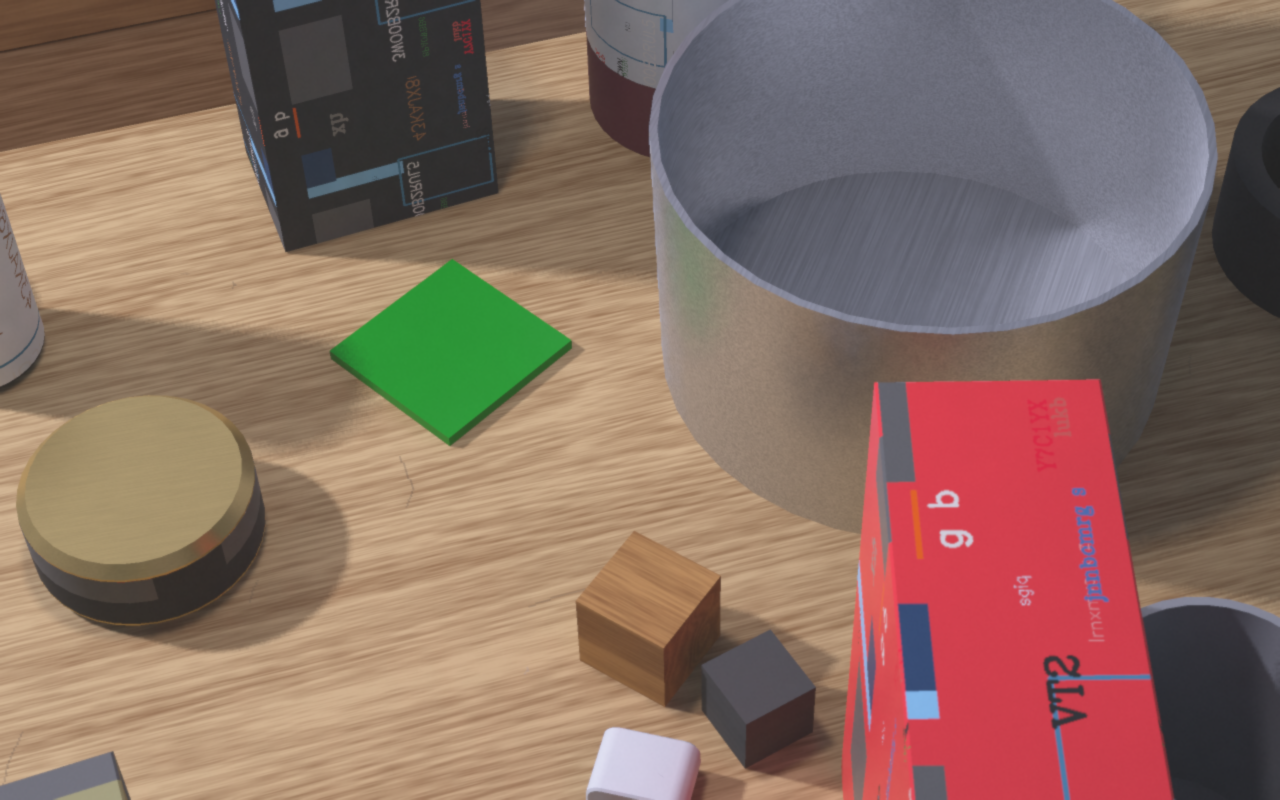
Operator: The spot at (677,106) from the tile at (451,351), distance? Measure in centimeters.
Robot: 13 centimetres
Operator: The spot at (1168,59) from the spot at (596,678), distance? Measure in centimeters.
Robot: 31 centimetres
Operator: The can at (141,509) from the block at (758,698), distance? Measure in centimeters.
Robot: 23 centimetres
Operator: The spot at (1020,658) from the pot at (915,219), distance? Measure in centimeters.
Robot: 40 centimetres
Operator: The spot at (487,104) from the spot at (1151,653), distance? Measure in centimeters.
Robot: 36 centimetres
